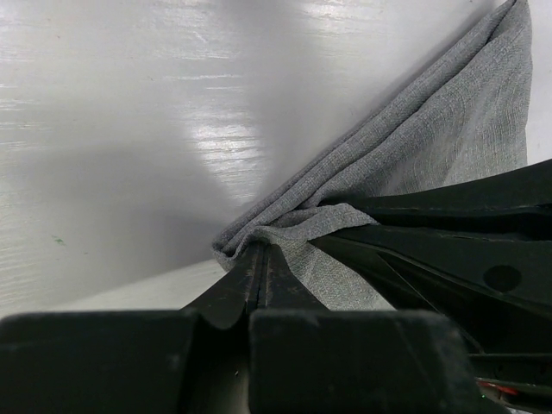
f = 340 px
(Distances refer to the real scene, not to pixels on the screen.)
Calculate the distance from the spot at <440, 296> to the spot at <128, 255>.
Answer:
about 113 millimeters
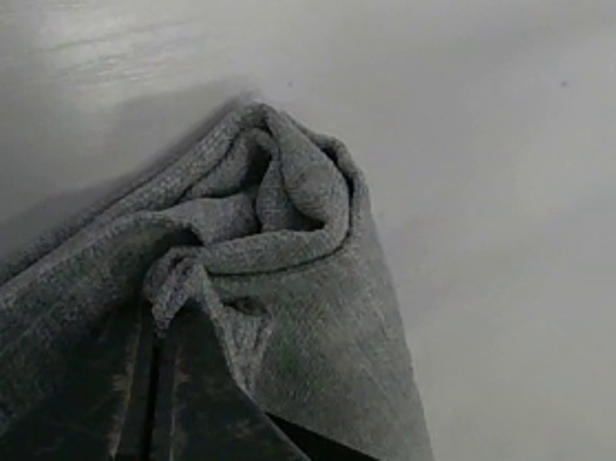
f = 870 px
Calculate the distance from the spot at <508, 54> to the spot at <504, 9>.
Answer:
about 13 millimeters
